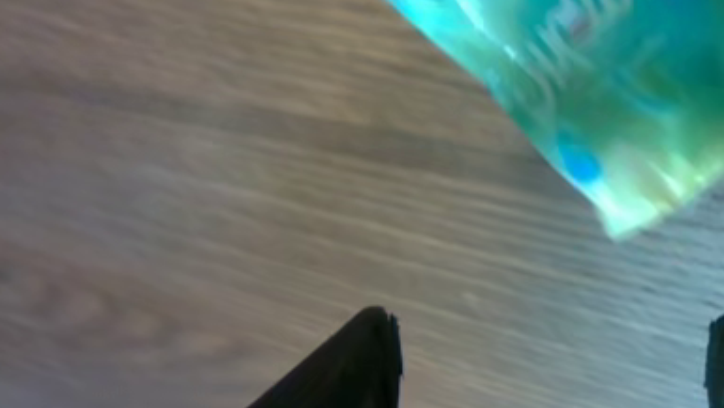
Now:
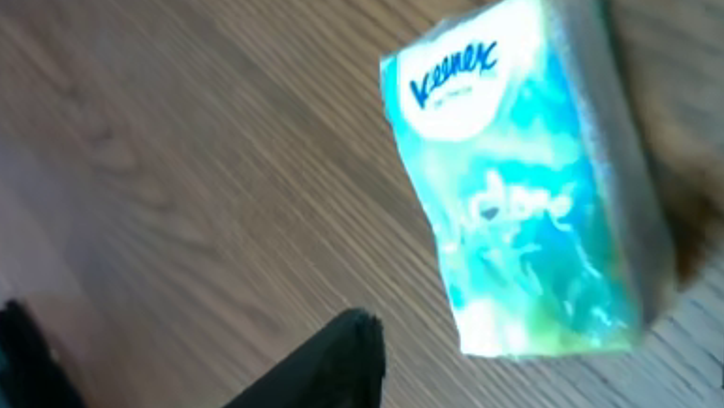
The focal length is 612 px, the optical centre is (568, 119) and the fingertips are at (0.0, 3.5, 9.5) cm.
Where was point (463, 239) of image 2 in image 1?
[556, 89]
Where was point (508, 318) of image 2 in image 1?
[654, 160]
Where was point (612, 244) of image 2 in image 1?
out of view
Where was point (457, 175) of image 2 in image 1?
[513, 10]
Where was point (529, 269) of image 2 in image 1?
[662, 74]
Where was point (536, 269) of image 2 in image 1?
[671, 68]
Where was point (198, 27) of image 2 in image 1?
[101, 98]
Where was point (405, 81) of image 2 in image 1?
out of view
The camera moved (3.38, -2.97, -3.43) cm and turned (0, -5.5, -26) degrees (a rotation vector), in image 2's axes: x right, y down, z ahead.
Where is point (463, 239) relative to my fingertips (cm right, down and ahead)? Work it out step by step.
In image 1: (556, 89)
Lens distortion: small
Corrected for the turn = (556, 89) rotated by (0, 5.5, 26) degrees = (627, 100)
Parallax in x = 627 − 463 = 164 px
Pixels from centre = 627 − 568 = 59 px
Depth = (focal length × move right − pixels from centre × move ahead) / parallax = (612 × 3.38 − 59 × (-3.43)) / 164 = (2068.56 − (-202.37)) / 164 = 2270.93 / 164 = 13.8 cm
Right of the camera = (x − centre x) × depth / focal length = (463 − 568) × 13.8 / 612 = -2.4 cm
Down from the camera = (y − centre y) × depth / focal length = (239 − 119) × 13.8 / 612 = 2.7 cm
From the fingertips = (right, down, depth) − fingertips = (-2.4, 2.7, 13.8) − (0.0, 3.5, 9.5) = (-2.4, -0.8, 4.3) cm
Between the fingers? no
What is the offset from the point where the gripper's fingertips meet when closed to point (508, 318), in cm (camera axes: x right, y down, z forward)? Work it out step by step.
In image 1: (654, 160)
Lens distortion: small
Corrected for the turn = (654, 160) rotated by (0, 5.5, 26) degrees = (686, 208)
Parallax in x = 686 − 508 = 178 px
Pixels from centre = 686 − 568 = 118 px
Depth = (focal length × move right − pixels from centre × move ahead) / parallax = (612 × 3.38 − 118 × (-3.43)) / 178 = (2068.56 − (-404.74)) / 178 = 2473.3 / 178 = 13.9 cm
Right of the camera = (x − centre x) × depth / focal length = (508 − 568) × 13.9 / 612 = -1.4 cm
Down from the camera = (y − centre y) × depth / focal length = (318 − 119) × 13.9 / 612 = 4.5 cm
From the fingertips = (right, down, depth) − fingertips = (-1.4, 4.5, 13.9) − (0.0, 3.5, 9.5) = (-1.4, 1.0, 4.4) cm
Between the fingers? no
